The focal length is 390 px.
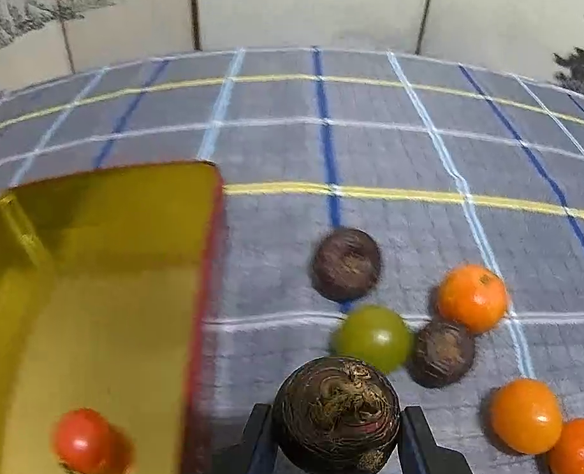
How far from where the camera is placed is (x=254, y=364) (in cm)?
19.2

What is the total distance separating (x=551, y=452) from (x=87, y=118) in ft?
1.669

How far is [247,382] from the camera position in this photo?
185 millimetres

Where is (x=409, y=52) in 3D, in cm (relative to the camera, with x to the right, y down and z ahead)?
(25.7, -44.4, 81.9)

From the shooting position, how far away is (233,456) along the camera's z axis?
0.082m

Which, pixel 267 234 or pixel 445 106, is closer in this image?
pixel 267 234

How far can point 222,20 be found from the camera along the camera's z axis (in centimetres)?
76.8

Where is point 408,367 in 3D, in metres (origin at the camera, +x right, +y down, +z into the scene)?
(0.061, 0.067, 0.189)

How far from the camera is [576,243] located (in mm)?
258

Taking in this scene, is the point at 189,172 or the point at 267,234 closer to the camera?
the point at 189,172

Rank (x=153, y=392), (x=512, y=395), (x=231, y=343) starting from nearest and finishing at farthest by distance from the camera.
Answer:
(x=512, y=395) → (x=153, y=392) → (x=231, y=343)

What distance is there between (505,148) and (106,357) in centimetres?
38.5

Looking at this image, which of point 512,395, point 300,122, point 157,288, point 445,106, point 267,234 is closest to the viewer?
point 512,395

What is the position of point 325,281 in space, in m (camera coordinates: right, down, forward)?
(0.018, 0.024, 0.210)

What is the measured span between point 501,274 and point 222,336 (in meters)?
0.182

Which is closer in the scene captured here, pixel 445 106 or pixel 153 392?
pixel 153 392

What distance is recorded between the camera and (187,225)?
0.261m

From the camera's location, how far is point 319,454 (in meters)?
0.095

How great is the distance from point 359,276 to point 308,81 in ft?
0.985

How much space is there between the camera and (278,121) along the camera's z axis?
0.360 meters

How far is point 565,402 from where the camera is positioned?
168 millimetres

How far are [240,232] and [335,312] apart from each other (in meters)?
0.086

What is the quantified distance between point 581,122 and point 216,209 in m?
0.526
